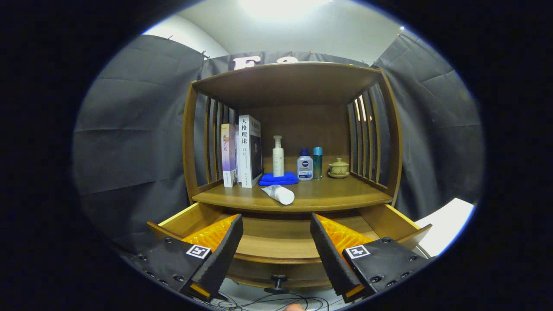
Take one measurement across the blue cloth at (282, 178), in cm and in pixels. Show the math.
Real size: about 12.6 cm
Edge pixels: (260, 179), (297, 178)
Apparent size = sqrt((297 - 260)^2 + (179 - 178)^2) = 37 px
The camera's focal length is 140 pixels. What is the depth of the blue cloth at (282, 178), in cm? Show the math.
Distance from the camera = focal length * real size / apparent size = 140 * 12.6 / 37 = 47.7 cm
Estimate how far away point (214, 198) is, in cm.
33.6
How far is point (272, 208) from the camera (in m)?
0.29
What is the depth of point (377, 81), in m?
0.27
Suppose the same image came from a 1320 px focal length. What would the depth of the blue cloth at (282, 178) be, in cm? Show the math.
Distance from the camera = focal length * real size / apparent size = 1320 * 12.6 / 37 = 449.5 cm
